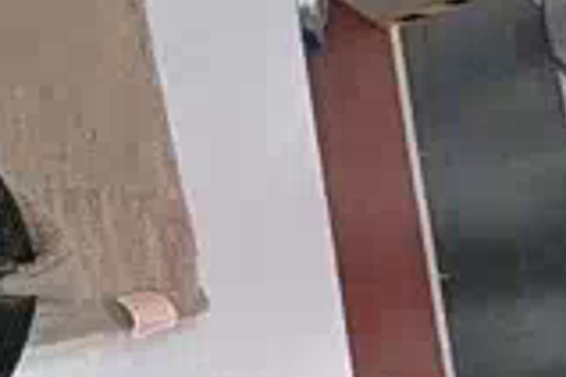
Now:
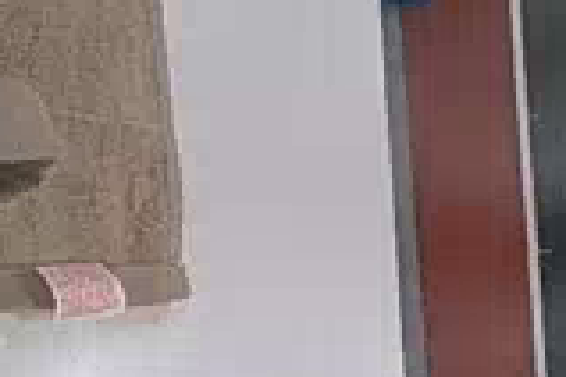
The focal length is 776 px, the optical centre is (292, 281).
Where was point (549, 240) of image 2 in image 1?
[448, 264]
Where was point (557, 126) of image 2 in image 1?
[445, 159]
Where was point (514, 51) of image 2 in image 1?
[401, 93]
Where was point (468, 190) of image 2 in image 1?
[371, 223]
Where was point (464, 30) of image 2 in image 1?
[354, 76]
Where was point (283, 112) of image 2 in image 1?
[250, 152]
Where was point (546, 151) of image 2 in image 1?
[438, 183]
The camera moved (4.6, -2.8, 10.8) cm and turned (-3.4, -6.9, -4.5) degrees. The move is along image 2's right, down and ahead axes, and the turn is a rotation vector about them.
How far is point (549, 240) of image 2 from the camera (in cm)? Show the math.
Match in image 1: (448, 264)
Lens distortion: small
Without the rotation = (448, 264) rotated by (3.4, 6.9, 4.5) degrees = (551, 233)
Disparity in y = 233 - 240 = -7 px, too small to triangulate
Depth ≈ 311.8 cm
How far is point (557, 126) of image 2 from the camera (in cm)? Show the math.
Match in image 1: (445, 159)
Lens distortion: small
Without the rotation = (445, 159) rotated by (3.4, 6.9, 4.5) degrees = (559, 123)
Disparity in y = 123 - 126 = -3 px, too small to triangulate
Depth ≈ 328.2 cm
